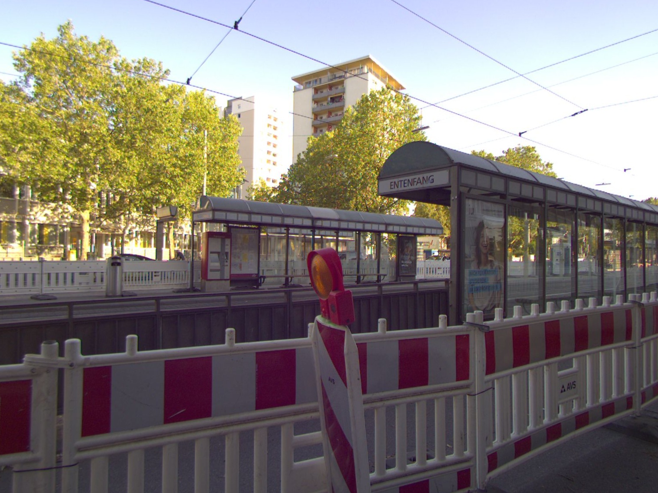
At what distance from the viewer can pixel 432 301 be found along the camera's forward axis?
20.6 feet

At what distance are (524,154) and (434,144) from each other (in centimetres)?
6888

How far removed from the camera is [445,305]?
21.0ft

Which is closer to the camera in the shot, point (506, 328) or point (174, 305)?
point (506, 328)

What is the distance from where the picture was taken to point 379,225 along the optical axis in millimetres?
18021

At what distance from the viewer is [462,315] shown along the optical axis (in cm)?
657

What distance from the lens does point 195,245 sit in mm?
14631

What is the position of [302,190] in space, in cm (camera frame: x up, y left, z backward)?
(669, 333, -5311)

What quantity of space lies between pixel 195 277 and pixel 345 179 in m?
36.7

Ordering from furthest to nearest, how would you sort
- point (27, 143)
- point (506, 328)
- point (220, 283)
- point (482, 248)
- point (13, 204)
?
1. point (13, 204)
2. point (27, 143)
3. point (220, 283)
4. point (506, 328)
5. point (482, 248)

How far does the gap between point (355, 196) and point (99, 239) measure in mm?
26512

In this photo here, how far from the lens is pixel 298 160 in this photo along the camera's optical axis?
184 feet

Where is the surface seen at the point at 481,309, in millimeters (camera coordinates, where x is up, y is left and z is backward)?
(-962, -2424, -7029)

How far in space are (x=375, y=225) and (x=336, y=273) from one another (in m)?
2.78

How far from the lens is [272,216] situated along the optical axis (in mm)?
14547

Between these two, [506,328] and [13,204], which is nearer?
[506,328]

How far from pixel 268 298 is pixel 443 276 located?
25.1ft

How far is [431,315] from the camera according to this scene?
624 centimetres

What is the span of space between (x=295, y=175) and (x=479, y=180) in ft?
152

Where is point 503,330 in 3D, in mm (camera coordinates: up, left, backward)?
(-1398, -3010, -7662)

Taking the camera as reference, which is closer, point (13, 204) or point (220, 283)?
point (220, 283)

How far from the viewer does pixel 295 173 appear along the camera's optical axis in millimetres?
52061

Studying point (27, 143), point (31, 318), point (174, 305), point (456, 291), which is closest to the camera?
point (456, 291)
